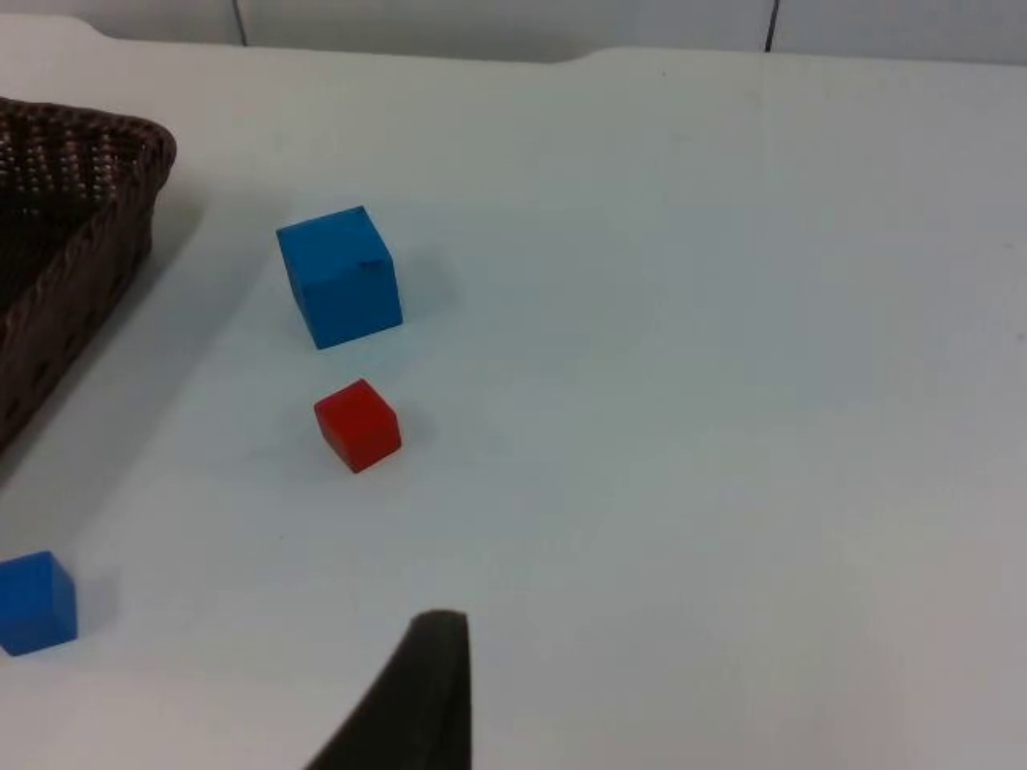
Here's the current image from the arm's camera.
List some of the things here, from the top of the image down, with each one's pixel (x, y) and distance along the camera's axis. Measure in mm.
brown wicker basket: [79, 188], 584 mm
blue cube: [340, 271], 497 mm
red cube: [355, 421], 465 mm
blue cube: [37, 595], 404 mm

